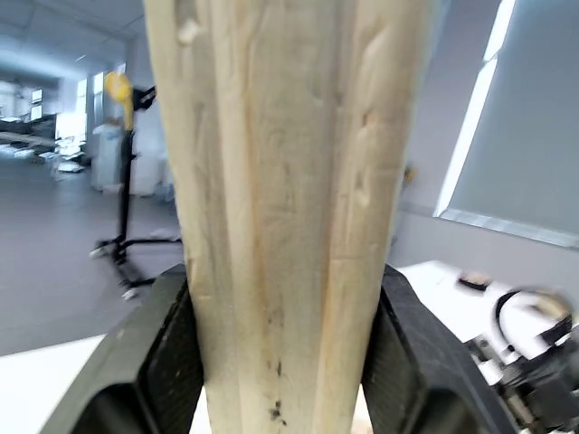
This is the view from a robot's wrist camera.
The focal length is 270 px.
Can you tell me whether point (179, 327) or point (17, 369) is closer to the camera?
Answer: Should be point (179, 327).
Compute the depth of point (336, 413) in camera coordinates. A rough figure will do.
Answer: Point (336, 413) sits about 8 cm away.
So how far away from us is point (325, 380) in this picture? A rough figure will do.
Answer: About 7 cm.
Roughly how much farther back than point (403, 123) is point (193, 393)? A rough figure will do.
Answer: My estimate is 2 cm.
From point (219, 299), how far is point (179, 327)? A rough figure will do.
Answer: Estimated: 1 cm.
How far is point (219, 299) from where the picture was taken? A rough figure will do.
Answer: I'd say 6 cm.
